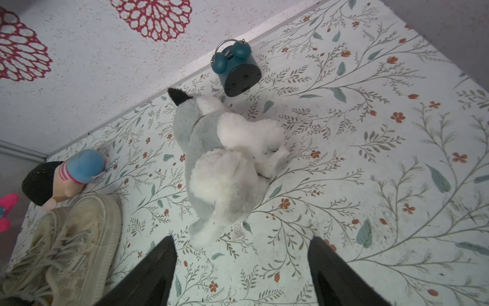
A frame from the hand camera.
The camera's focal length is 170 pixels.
Input: If the shoe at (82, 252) is ranked as less distant from the camera than the plush dog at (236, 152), is that ranking correct or wrong?
(A) wrong
(B) correct
Output: A
Input: Suppose scene points in front of the lens get negative z values. Which object's z is the minimum of the two, the plush dog or the teal alarm clock?
(A) the teal alarm clock
(B) the plush dog
Output: A
Input: To pan the camera from the shoe toward the teal alarm clock, which way should it turn, right or left?
(A) right
(B) left
Output: A
Input: Suppose the shoe gets packed so it sits right over the teal alarm clock. In the photo, does the shoe move left or right?
(A) right
(B) left
Output: A
Input: Scanning this photo from top to bottom, which do you reach first, the plush dog or the shoe?
(A) the plush dog
(B) the shoe
Output: A
